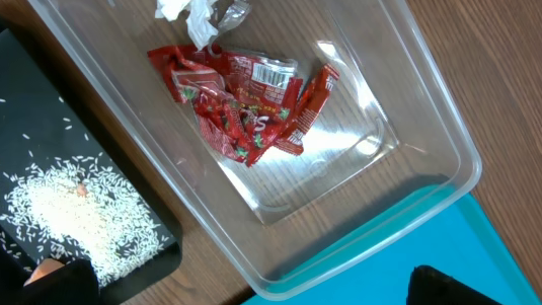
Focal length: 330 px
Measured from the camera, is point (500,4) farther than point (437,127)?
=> Yep
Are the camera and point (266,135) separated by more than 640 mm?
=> Nope
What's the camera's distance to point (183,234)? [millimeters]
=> 334 mm
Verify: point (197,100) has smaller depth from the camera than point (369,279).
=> Yep
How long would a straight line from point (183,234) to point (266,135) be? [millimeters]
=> 141 mm
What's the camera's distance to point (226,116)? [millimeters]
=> 294 mm
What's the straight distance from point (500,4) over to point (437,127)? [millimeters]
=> 156 mm
